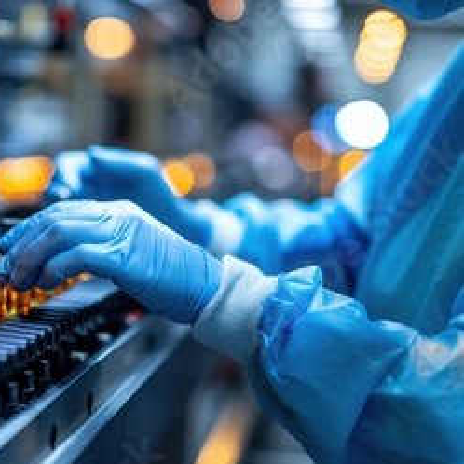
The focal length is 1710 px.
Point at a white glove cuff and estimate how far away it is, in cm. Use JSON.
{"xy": [235, 310], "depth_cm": 134.3}
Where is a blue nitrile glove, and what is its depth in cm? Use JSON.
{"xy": [110, 256], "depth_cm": 131.1}
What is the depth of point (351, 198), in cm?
175.1
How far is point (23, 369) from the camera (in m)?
1.234
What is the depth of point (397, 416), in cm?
128.5
